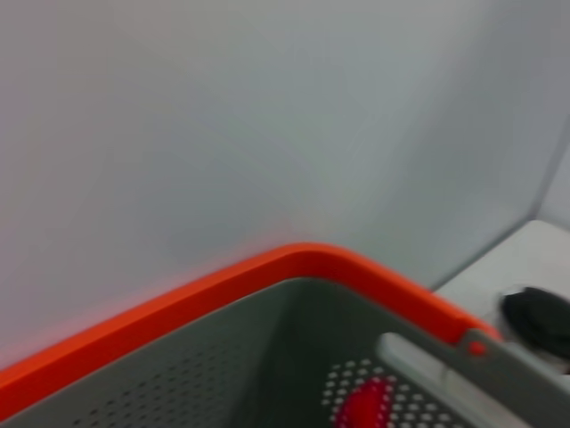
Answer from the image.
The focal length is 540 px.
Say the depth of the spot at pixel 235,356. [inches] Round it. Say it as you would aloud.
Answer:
fifteen inches
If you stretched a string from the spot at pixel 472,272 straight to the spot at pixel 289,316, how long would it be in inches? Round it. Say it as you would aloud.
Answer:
fifteen inches
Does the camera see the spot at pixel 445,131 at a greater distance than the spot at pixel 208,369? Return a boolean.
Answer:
true
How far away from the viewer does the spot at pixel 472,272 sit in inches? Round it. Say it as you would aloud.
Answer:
twenty-seven inches
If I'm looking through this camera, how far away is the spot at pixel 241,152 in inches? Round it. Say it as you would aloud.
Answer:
twelve inches
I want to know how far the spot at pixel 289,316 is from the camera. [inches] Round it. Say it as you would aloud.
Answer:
fifteen inches
